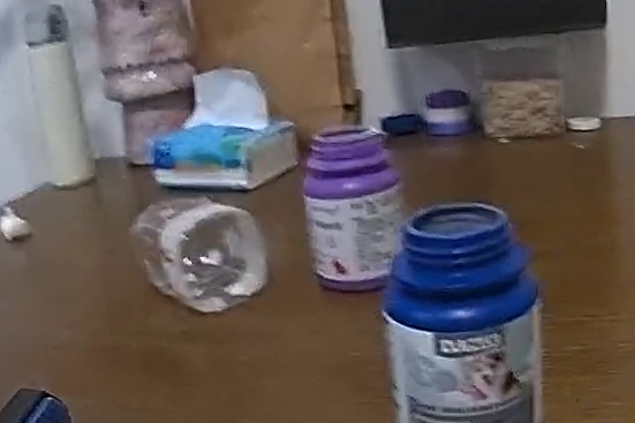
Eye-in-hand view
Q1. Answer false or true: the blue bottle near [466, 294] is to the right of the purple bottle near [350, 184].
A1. true

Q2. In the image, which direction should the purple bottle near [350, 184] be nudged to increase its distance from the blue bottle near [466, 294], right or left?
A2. left

